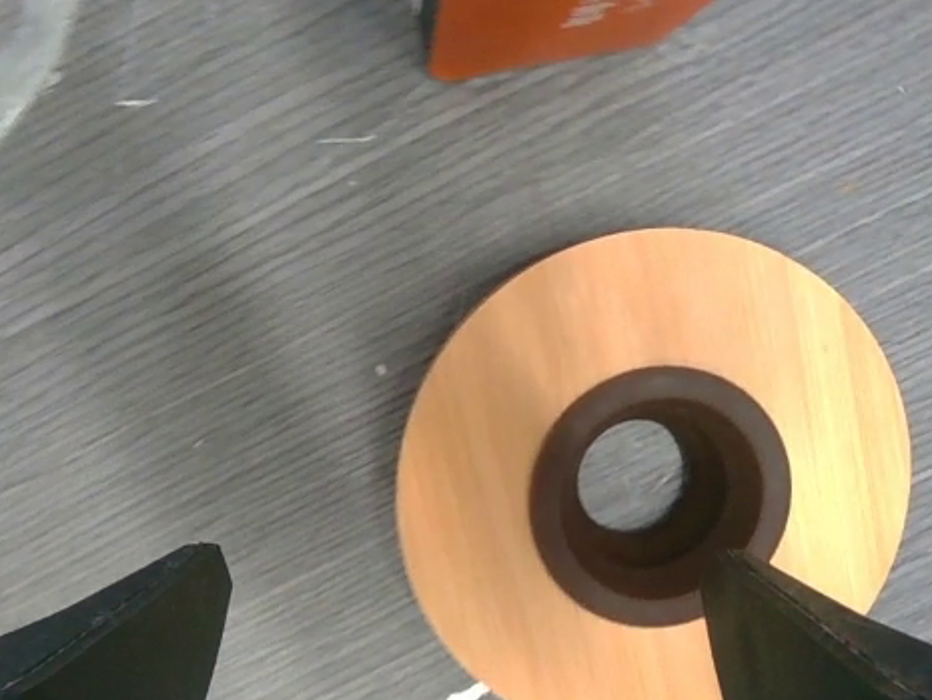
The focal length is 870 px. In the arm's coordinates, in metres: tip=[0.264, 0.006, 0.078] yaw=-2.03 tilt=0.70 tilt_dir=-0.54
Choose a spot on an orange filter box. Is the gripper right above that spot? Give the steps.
Orange filter box: at (570, 13)
Spot straight below the gripper: (447, 508)
Gap right in the picture ≈ 0.019 m
Gap up in the picture ≈ 0.093 m
Picture right, in the arm's axes = (cos(yaw), sin(yaw)) = (cos(-2.03), sin(-2.03)) = (-0.443, -0.896)
Picture up, in the arm's axes = (-sin(yaw), cos(yaw)) = (0.896, -0.443)
Move = gap right * picture right + gap up * picture up = 0.019 * (-0.443, -0.896) + 0.093 * (0.896, -0.443) = (0.075, -0.058) m
Target = tip + move = (0.264, 0.006) + (0.075, -0.058) = (0.339, -0.052) m
Distance to move = sqrt(0.075^2 + (-0.058)^2) = 0.095 m
Lined up (within 0.02 m)? 0.095 >= 0.02, so no
